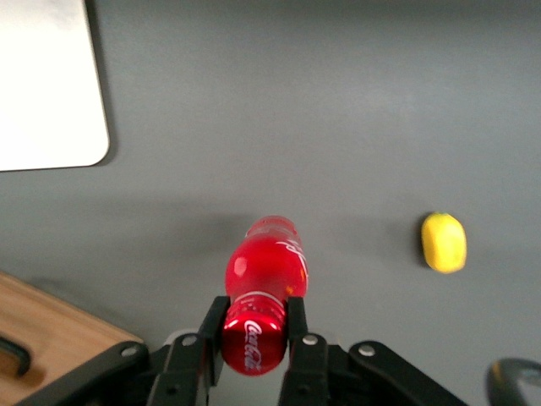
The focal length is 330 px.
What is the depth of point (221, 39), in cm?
40.8
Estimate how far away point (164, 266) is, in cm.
48.4
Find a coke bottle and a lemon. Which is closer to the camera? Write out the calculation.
Coke bottle: pixel (267, 271), depth ≈ 16.8 cm
Lemon: pixel (442, 232), depth ≈ 41.1 cm
Compare the depths: 16.8 < 41.1
Answer: coke bottle
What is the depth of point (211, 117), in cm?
43.1
